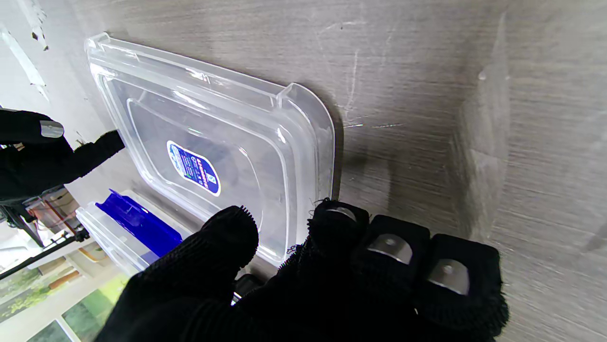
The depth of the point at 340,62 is ten centimetres.
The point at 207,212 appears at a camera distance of twenty-three centimetres.
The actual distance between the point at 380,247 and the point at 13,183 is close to twenty-seven centimetres.
